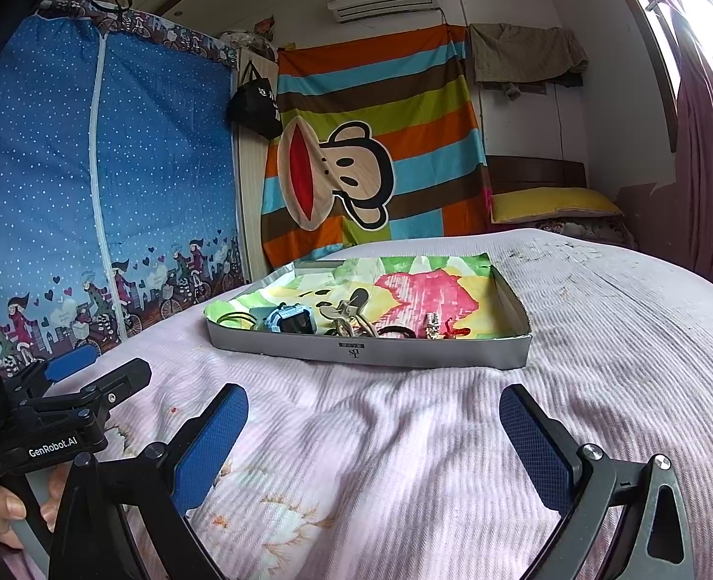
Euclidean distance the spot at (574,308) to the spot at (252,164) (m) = 1.602
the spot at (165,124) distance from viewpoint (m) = 0.835
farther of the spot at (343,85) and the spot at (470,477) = spot at (343,85)
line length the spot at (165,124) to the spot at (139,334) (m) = 0.963
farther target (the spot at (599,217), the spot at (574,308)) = spot at (599,217)
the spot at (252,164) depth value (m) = 1.461
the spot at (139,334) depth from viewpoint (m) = 0.326
